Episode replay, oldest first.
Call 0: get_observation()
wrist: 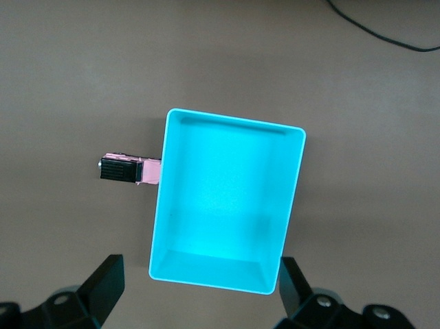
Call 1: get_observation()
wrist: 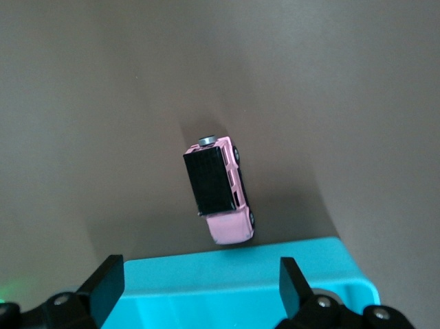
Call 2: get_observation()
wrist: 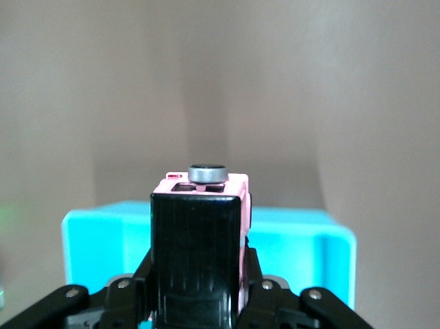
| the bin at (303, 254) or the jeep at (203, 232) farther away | bin |
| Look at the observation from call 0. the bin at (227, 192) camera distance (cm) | 57.6 |
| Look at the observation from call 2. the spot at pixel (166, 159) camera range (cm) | 38.6 |
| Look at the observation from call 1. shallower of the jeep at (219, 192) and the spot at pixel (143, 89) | jeep at (219, 192) |
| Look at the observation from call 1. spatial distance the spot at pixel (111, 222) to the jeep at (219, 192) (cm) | 19.5 |
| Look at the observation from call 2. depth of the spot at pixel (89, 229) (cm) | 33.9 |
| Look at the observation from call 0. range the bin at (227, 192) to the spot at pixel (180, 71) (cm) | 27.3 |
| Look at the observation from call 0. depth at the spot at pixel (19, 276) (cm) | 60.7 |
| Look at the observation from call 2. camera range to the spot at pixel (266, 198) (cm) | 35.8 |
